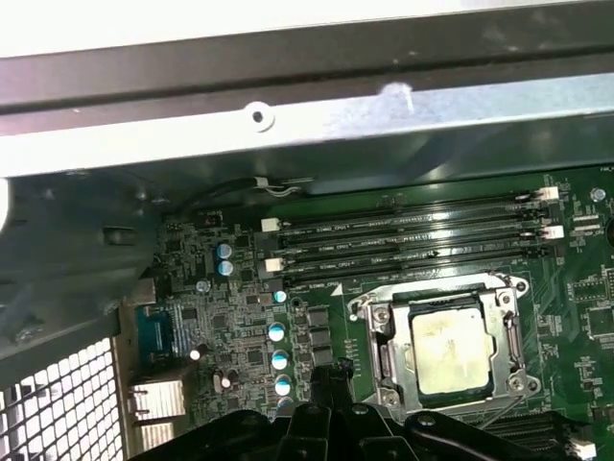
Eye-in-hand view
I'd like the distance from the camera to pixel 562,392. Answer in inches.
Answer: 8.5 in.
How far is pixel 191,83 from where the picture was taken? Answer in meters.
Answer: 0.061 m.
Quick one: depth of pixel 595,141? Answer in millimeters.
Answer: 152 mm.
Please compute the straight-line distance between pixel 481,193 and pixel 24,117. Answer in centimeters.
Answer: 21.1 cm.
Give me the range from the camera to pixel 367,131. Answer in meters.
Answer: 0.063 m.
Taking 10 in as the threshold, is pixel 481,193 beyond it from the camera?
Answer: No.
